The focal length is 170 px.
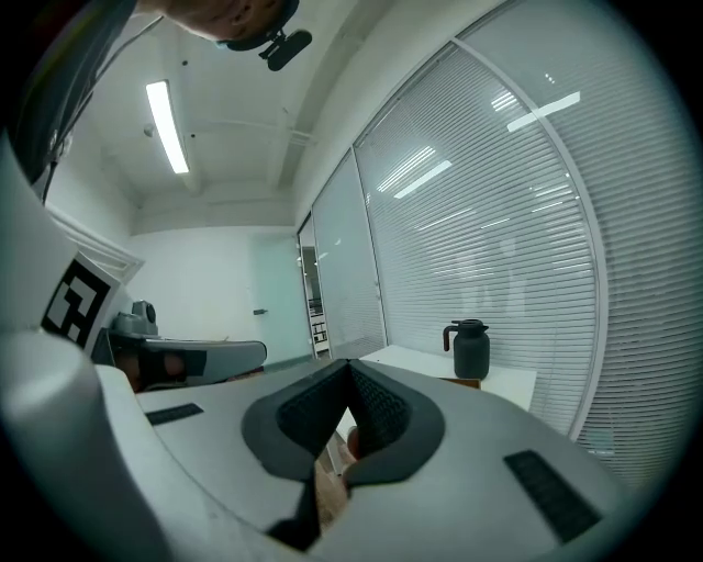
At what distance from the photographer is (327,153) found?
1.634 m

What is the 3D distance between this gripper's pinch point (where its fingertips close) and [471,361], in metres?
0.627

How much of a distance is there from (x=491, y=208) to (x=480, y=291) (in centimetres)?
34.5

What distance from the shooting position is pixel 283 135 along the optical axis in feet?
5.930

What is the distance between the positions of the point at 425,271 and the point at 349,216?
0.857 metres

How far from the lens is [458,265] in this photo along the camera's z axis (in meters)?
0.674

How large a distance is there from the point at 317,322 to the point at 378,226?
99.89 inches

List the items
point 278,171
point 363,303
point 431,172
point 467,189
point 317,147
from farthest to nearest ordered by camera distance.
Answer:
point 278,171, point 317,147, point 363,303, point 431,172, point 467,189

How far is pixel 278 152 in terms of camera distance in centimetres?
211.6

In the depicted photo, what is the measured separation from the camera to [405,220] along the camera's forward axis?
90.1cm

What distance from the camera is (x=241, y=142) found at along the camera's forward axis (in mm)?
1923

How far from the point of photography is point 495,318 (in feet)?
1.775

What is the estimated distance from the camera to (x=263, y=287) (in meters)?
2.740

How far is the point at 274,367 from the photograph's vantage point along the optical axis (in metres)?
2.614

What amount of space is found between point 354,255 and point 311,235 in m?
1.843

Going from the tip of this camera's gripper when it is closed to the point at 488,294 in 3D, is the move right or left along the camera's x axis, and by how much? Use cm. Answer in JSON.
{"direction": "right", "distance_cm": 57.3}

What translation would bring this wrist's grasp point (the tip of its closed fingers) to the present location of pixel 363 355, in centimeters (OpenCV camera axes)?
(11.6, 64.0, 130.7)

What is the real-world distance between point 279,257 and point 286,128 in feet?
6.807

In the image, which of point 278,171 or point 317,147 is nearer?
point 317,147

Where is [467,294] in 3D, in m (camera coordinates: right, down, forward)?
(0.518, 0.073, 0.648)

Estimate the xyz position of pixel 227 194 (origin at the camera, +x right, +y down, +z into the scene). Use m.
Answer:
(-2.423, -1.650, 2.622)

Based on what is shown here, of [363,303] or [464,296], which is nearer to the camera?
[464,296]

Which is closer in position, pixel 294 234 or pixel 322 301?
pixel 322 301

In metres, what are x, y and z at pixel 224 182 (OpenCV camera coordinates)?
(-2.563, -1.946, 2.605)

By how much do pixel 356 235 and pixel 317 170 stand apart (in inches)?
50.07

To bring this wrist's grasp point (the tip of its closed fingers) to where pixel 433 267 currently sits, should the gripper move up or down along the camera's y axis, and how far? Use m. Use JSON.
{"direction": "up", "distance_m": 0.110}

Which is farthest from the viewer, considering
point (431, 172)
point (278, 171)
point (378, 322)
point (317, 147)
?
point (278, 171)
